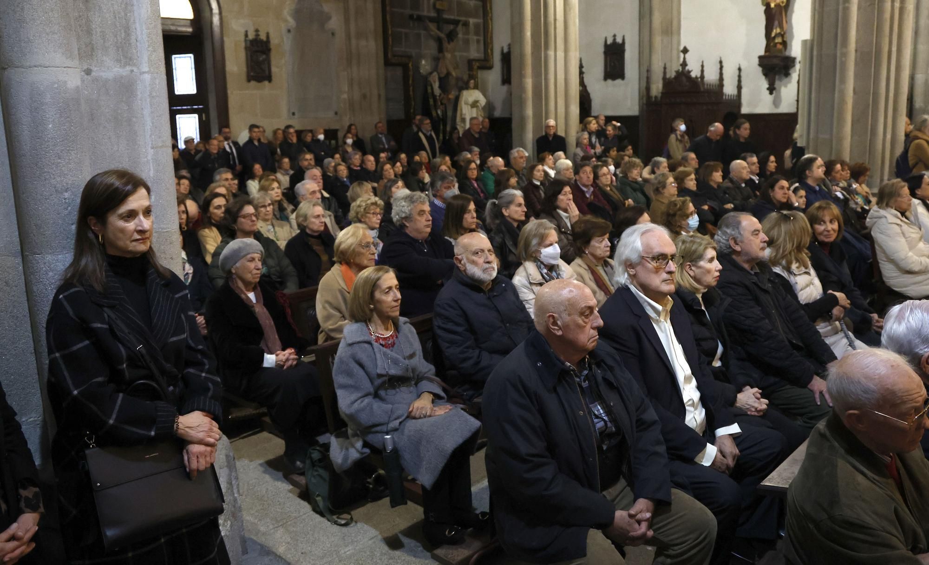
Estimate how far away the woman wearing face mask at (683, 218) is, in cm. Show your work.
Endpoints: (672, 199), (687, 234)
Actual span ≈ 28.5 cm
Span in pixels = √((687 − 672)² + (234 − 199)²) = 38 px
Focal length ≈ 800 px
Distance from the camera = focal length × actual span / span in pixels = 800 × 28.5 / 38 = 600.0 cm
